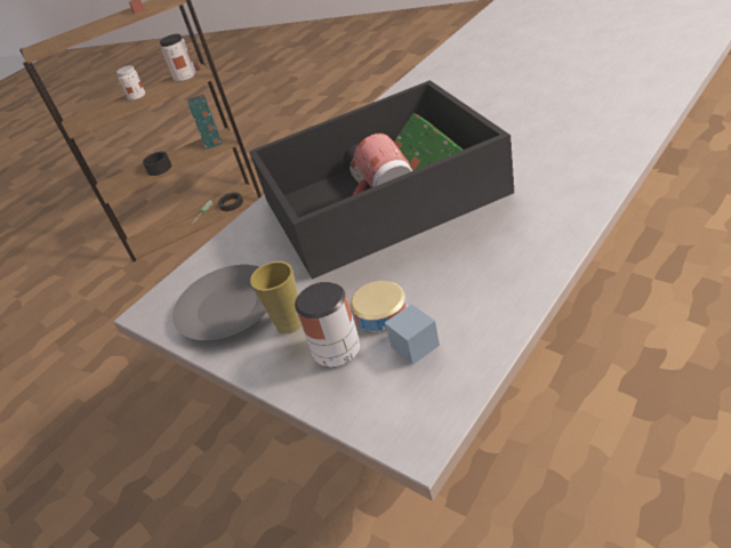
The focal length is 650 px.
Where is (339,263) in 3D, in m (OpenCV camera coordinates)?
(-0.045, -0.019, 1.128)

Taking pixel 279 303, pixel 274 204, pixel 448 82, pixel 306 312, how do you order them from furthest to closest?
pixel 448 82, pixel 274 204, pixel 279 303, pixel 306 312

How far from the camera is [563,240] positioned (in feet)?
3.518

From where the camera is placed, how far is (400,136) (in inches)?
51.68

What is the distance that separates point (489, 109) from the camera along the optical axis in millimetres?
1448

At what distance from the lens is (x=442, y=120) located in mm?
1337

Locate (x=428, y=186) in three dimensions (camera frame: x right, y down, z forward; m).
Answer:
(0.107, -0.148, 1.112)

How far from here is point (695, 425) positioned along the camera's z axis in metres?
1.551

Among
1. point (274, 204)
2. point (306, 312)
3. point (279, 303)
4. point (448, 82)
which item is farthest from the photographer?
point (448, 82)

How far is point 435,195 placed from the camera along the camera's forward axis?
1129 millimetres

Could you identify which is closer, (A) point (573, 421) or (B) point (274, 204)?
(B) point (274, 204)

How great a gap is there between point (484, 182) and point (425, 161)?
0.130 meters

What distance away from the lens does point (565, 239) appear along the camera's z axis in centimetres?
107.3

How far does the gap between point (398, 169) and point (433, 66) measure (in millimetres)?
659

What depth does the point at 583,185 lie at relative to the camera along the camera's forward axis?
117.2cm

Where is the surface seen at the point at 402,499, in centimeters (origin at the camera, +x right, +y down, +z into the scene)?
(8.7, 53.2, 154.6)

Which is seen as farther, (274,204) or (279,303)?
(274,204)

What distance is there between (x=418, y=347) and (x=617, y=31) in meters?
1.104

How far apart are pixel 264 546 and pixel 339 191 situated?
853 millimetres

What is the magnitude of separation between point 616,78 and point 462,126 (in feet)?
1.374

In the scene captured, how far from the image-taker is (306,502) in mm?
1586

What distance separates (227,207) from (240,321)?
5.438 ft
